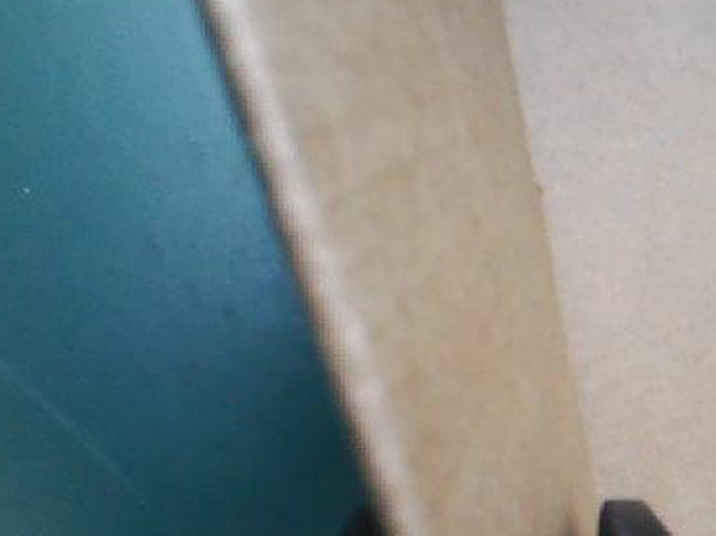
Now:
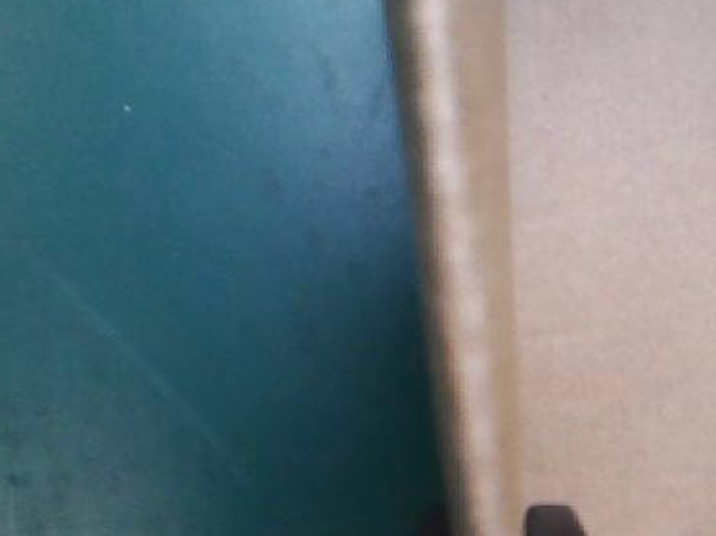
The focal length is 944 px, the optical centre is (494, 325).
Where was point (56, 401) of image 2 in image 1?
out of view
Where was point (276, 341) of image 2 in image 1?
[163, 378]
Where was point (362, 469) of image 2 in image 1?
[243, 482]
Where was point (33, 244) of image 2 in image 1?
out of view
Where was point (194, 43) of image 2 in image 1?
[81, 134]
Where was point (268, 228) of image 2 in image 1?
[152, 283]
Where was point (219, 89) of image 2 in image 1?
[104, 170]
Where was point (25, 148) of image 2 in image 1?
out of view
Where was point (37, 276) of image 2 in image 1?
out of view
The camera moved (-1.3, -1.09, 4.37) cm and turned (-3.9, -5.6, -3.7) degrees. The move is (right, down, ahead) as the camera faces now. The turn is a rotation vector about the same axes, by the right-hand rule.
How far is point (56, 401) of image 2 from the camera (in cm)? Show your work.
Same point in image 1: out of view, so can't triangulate
Depth by eye ≈ 19.3 cm
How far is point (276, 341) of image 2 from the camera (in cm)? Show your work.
Same point in image 1: (163, 378)
Lens distortion: small
Without the rotation = (163, 378) rotated by (3.9, 5.6, 3.7) degrees = (263, 295)
Parallax in y = 295 - 341 = -46 px
Pixels from centre = 295 - 325 = -30 px
Depth = (focal length * move down - pixels from centre * move ahead) / parallax = (944 * (-1.09) - (-30) * 4.37) / (-46) = (-1028.96 - (-131.1)) / (-46) = -897.86 / (-46) = 19.5 cm
